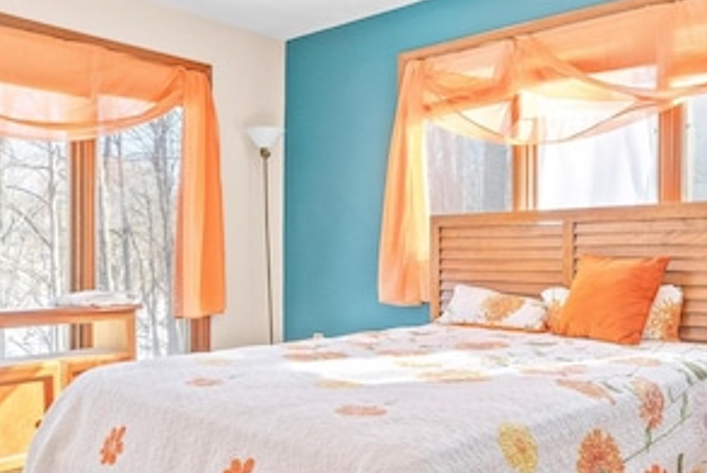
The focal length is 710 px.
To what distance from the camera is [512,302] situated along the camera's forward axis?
10.8ft

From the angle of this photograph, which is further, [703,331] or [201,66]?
[201,66]

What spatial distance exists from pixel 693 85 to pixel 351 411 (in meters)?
2.24

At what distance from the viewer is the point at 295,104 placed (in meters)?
4.83

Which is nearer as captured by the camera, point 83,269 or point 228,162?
point 83,269

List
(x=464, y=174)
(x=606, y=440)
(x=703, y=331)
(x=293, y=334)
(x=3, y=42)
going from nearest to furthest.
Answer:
(x=606, y=440) → (x=703, y=331) → (x=3, y=42) → (x=464, y=174) → (x=293, y=334)

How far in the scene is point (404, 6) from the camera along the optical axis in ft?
13.9

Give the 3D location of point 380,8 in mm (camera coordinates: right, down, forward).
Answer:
(161, -1346, 4282)

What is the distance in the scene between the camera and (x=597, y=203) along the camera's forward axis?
3.50m

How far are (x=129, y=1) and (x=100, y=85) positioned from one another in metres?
0.57

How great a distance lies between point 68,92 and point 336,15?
166cm

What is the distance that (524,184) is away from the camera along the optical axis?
3761mm

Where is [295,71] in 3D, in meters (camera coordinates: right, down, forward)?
(-0.38, -1.10, 4.84)

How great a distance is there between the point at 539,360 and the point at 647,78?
1530 millimetres

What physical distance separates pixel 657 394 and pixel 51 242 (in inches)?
117

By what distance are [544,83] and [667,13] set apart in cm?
62

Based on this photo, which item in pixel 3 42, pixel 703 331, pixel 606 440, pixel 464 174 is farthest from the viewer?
pixel 464 174

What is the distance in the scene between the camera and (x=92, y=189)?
3.84 m

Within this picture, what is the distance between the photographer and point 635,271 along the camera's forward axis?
2929mm

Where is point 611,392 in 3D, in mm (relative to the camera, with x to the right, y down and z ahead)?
(704, 425, 1912)

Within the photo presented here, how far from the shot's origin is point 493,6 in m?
3.81

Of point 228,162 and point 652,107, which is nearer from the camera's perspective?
point 652,107

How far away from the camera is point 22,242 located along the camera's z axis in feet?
11.8
